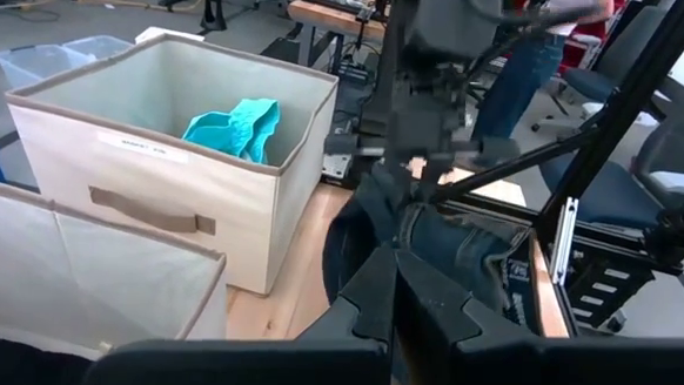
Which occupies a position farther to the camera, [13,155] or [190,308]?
[13,155]

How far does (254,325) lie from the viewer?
470 millimetres

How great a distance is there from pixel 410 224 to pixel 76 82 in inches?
16.54

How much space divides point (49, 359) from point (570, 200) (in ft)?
2.522

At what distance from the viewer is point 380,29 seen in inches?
69.48

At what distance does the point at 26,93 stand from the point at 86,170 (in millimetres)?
92

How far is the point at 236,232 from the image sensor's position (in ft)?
1.440

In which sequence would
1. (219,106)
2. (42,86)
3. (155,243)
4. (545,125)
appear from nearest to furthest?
1. (155,243)
2. (42,86)
3. (219,106)
4. (545,125)

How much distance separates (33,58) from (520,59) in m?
2.698

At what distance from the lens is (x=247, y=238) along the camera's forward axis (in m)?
0.441

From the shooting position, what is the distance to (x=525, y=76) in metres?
2.125

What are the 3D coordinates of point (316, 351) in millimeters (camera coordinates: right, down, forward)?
(-2, 15, 36)

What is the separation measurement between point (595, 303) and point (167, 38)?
954 millimetres

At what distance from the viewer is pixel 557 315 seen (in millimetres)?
575

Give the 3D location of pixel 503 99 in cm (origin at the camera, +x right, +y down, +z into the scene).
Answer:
(96.2, -55.5, 223.5)

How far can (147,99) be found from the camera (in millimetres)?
595

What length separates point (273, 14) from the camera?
4.294 m

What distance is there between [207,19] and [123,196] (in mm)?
3698

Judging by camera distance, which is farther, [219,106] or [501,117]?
[501,117]

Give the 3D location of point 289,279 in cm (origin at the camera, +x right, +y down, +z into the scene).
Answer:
(-7.3, 12.4, 53.8)

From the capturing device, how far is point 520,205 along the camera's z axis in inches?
30.21

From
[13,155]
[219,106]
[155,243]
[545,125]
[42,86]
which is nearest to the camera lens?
[155,243]

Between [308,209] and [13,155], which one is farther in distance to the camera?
[13,155]
